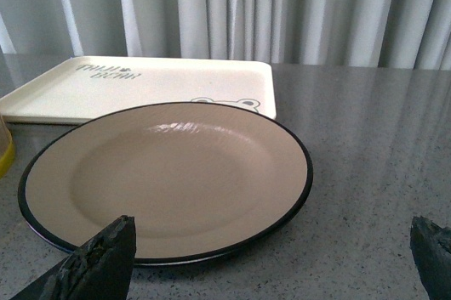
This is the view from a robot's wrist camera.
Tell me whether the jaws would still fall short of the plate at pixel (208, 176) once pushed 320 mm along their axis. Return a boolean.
false
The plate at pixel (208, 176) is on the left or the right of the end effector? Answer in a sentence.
In the photo, the plate at pixel (208, 176) is found to the left of the gripper.
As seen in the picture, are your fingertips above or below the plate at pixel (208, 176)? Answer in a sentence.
The fingertips appear below the plate at pixel (208, 176) in the picture.
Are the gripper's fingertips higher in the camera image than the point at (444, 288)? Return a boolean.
True.
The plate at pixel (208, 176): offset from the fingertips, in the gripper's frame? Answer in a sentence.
The hand-frame displacement from the fingertips to the plate at pixel (208, 176) is 35 mm left, 102 mm down and 175 mm forward.
